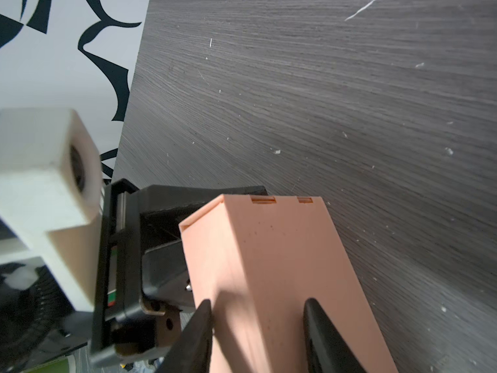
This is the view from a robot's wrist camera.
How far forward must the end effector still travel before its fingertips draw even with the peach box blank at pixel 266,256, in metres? 0.007 m or so.
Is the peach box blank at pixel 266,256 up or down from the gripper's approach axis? It's up in the gripper's frame.
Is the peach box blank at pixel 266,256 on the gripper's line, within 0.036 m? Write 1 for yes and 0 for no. 1
